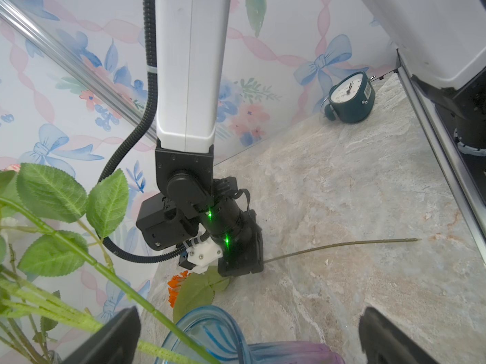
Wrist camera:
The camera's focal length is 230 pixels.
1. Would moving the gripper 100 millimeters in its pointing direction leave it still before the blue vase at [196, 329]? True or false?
False.
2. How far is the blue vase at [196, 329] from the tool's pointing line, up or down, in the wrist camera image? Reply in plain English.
Jog 99 millimeters down.
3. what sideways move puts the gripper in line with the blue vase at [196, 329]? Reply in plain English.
44 millimeters to the left, approximately.
